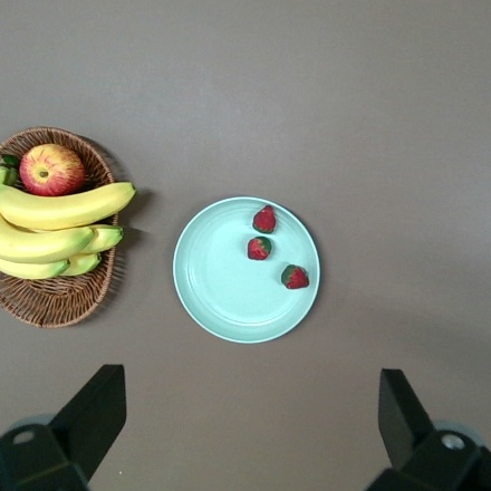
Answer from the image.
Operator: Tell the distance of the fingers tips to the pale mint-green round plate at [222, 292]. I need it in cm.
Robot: The pale mint-green round plate sits 45.0 centimeters from the gripper's fingertips.
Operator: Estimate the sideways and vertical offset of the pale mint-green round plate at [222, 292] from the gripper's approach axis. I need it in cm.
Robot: In the gripper frame, pointing the fingers straight at the pale mint-green round plate at [222, 292] calls for a shift of 7.1 centimeters to the left and 6.5 centimeters down.
